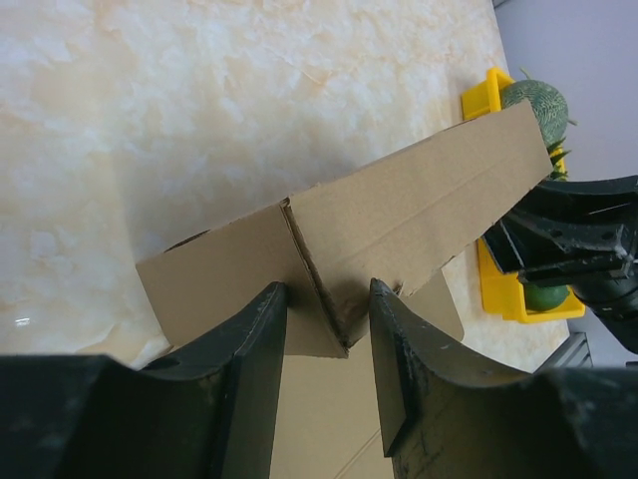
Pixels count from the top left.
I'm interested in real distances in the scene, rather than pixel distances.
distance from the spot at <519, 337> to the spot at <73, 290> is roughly 62 cm
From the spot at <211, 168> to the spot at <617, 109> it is 76 cm.
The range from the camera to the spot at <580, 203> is 31 cm.
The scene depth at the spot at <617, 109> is 71 cm.
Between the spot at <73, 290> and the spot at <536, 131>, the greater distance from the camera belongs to the spot at <536, 131>.
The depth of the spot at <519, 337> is 62 cm.
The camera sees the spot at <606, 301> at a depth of 31 cm.
